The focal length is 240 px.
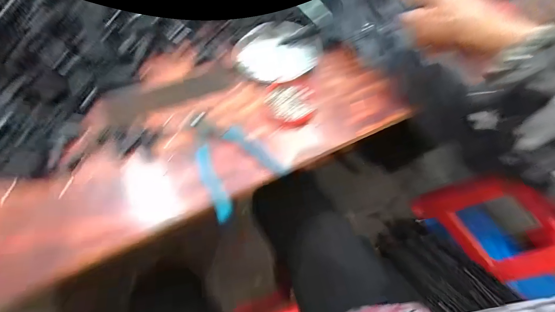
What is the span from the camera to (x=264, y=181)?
1.124 ft

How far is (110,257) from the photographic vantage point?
0.813 ft

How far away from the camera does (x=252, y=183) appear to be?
0.336 m

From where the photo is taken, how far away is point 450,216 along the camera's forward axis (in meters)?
1.003

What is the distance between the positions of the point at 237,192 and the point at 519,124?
32.3 centimetres

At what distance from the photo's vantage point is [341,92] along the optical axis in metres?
0.422

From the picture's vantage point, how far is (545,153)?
238 millimetres

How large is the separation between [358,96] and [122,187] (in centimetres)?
40.6

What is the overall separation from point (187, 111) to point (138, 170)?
0.109 meters

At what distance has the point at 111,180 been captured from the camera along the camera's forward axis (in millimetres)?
313

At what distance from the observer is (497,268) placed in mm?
881

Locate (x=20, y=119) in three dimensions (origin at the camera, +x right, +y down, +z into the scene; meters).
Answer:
(-0.339, -0.048, 0.319)

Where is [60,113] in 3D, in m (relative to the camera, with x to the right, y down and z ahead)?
(-0.297, -0.058, 0.332)

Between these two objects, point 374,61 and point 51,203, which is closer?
point 51,203

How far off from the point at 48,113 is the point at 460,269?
49.31 inches

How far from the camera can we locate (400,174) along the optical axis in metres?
1.134

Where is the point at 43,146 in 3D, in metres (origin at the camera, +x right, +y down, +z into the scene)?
(-0.302, -0.013, 0.312)

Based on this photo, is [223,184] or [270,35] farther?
[270,35]

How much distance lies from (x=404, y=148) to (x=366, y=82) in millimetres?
766

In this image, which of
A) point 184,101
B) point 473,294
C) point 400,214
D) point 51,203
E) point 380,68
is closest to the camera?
point 51,203

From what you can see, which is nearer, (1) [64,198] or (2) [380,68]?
(1) [64,198]

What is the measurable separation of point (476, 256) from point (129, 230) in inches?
46.93

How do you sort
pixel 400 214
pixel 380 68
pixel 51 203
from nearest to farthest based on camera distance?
1. pixel 51 203
2. pixel 380 68
3. pixel 400 214
